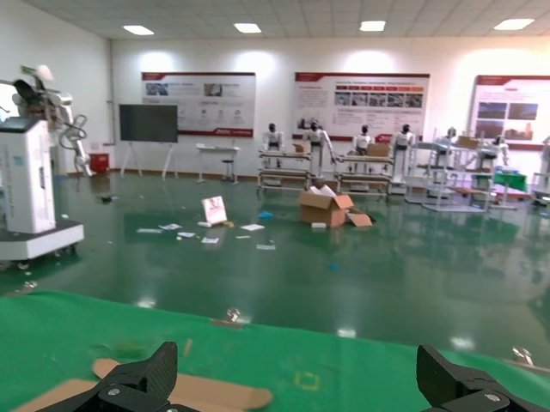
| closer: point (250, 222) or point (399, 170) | point (250, 222) |
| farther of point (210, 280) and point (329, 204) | point (329, 204) |
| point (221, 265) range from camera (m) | 2.94 |
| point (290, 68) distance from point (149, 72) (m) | 3.05 |
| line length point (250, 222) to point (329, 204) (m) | 1.03 |
